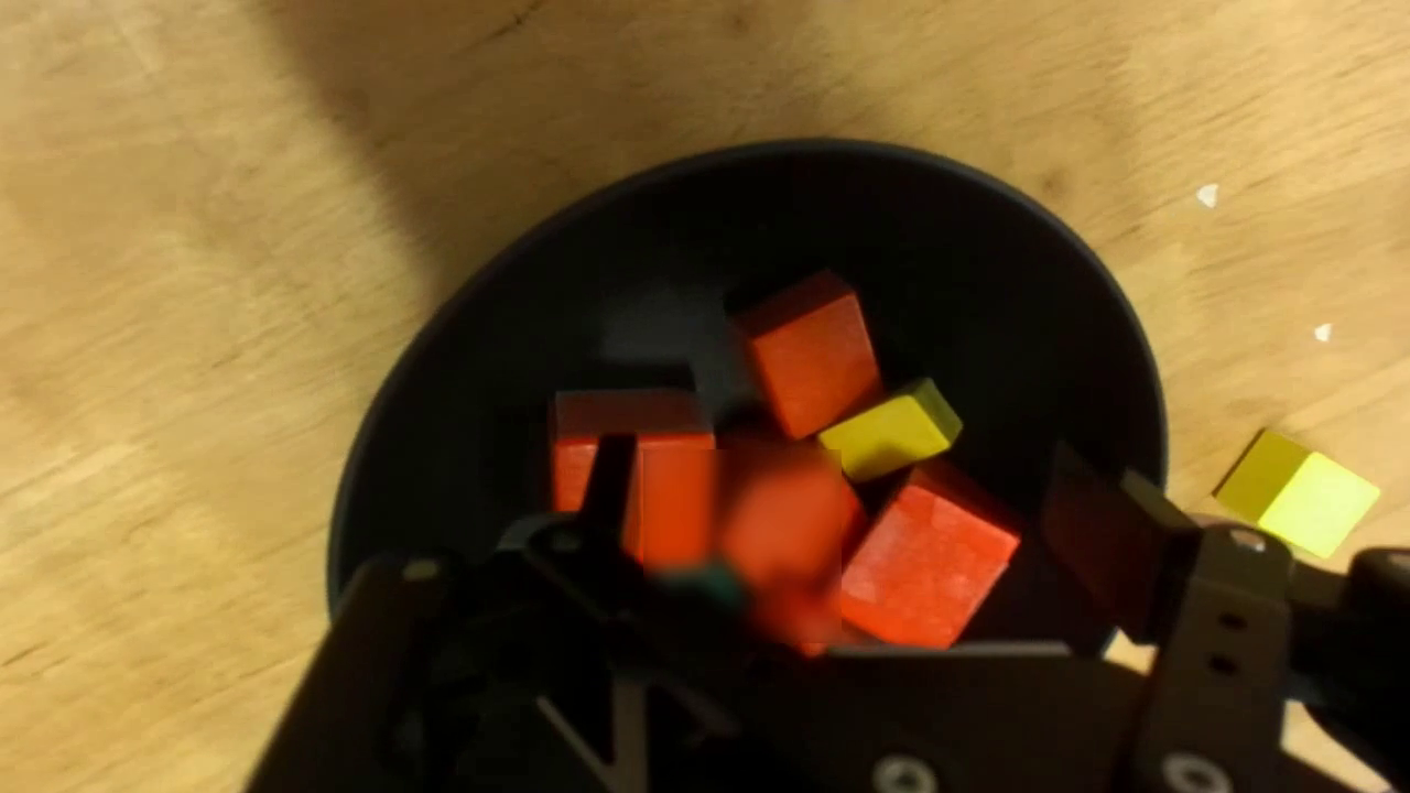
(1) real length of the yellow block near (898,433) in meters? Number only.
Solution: 0.031
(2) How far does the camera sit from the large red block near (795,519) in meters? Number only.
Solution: 0.199
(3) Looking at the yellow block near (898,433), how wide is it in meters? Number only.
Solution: 0.017
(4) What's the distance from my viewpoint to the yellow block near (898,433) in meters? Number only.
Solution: 0.201
